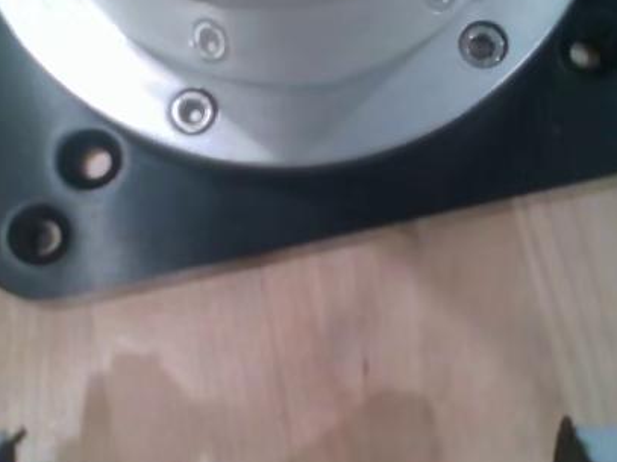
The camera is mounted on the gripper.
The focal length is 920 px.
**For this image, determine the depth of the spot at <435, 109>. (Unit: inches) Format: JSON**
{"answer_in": 7}

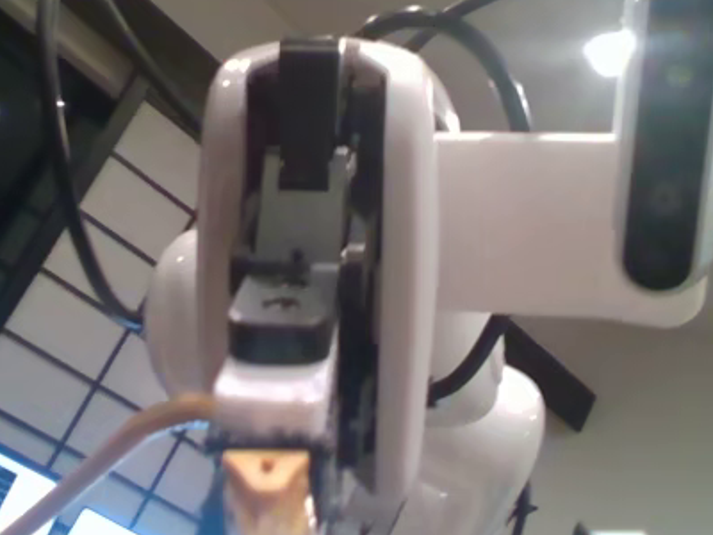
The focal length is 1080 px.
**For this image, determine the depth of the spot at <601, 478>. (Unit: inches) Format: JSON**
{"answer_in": 156}

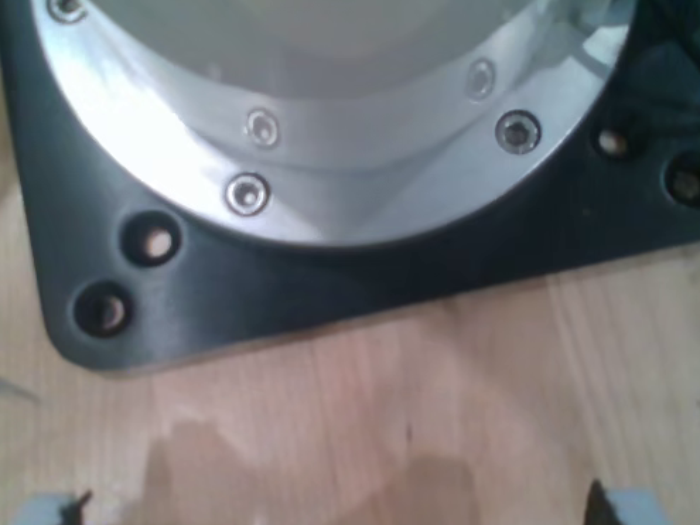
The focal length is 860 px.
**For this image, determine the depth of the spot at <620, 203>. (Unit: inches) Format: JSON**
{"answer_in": 7}

